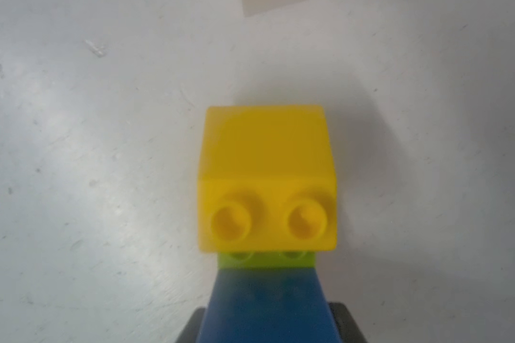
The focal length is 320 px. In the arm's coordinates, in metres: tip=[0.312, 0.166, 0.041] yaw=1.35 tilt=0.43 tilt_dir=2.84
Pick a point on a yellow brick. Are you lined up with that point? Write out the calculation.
Yellow brick: pixel (265, 178)
Where the gripper would land: (250, 313)
Offset right in the image ≈ 0.003 m
Offset up in the image ≈ 0.040 m
Image right, in the arm's axes = (cos(yaw), sin(yaw)) = (cos(1.35), sin(1.35)) = (0.219, 0.976)
Image up, in the arm's axes = (-sin(yaw), cos(yaw)) = (-0.976, 0.219)
Move = offset right * image right + offset up * image up = 0.003 * (0.219, 0.976) + 0.040 * (-0.976, 0.219) = (-0.038, 0.012) m
Target = tip + move = (0.312, 0.166) + (-0.038, 0.012) = (0.274, 0.178) m
Length of the move = sqrt((-0.038)^2 + 0.012^2) = 0.040 m
Lined up (within 0.02 m)? 0.040 >= 0.02, so no
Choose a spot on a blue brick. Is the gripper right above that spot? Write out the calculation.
Blue brick: pixel (268, 336)
Where the gripper would land: (250, 313)
Offset right in the image ≈ 0.002 m
Offset up in the image ≈ 0.010 m (as if seen from straight overhead; perspective puts the point's pixel below the landing spot)
Image right, in the arm's axes = (cos(yaw), sin(yaw)) = (cos(1.35), sin(1.35)) = (0.219, 0.976)
Image up, in the arm's axes = (-sin(yaw), cos(yaw)) = (-0.976, 0.219)
Move = offset right * image right + offset up * image up = 0.002 * (0.219, 0.976) + 0.010 * (-0.976, 0.219) = (-0.009, 0.004) m
Target = tip + move = (0.312, 0.166) + (-0.009, 0.004) = (0.303, 0.170) m
Length of the move = sqrt((-0.009)^2 + 0.004^2) = 0.010 m
Lined up (within 0.02 m)? 0.010 < 0.02, so yes
